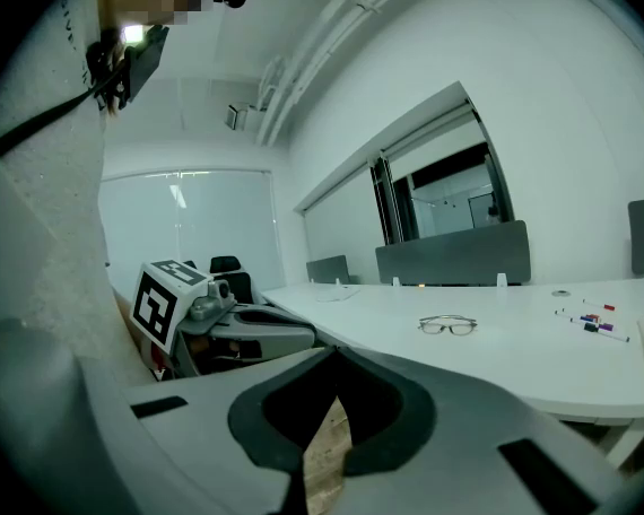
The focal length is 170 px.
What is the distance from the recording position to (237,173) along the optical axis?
2108 mm

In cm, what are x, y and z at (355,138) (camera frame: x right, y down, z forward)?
(25.5, -97.2, 121.3)

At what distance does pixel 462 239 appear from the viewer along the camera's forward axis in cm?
62.2

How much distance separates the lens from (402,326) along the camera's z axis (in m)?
0.454

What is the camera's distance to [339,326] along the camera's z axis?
56.2 cm

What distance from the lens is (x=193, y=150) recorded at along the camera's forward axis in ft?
6.022

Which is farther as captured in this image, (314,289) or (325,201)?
(325,201)

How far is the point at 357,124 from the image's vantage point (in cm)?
117.2

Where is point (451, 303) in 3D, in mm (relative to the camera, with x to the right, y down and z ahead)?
(471, 167, 515)

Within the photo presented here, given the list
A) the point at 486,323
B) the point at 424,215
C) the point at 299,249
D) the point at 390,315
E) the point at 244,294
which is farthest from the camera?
the point at 299,249

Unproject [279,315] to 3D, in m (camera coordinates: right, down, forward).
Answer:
(-0.053, 0.071, 0.202)

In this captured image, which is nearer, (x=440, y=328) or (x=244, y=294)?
(x=440, y=328)

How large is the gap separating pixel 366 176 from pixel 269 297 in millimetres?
1370

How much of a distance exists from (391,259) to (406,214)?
533 millimetres

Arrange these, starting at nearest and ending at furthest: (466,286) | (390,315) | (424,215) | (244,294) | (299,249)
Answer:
(390,315) < (466,286) < (424,215) < (244,294) < (299,249)

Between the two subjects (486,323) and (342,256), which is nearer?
(486,323)

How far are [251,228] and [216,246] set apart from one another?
48.8 cm

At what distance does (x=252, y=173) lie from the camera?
7.226 ft

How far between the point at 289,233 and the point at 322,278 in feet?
2.966

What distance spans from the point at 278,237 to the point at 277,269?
0.424 m

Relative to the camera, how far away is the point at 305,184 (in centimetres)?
202.3

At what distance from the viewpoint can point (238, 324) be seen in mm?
156

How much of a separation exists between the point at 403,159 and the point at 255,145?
2190 millimetres
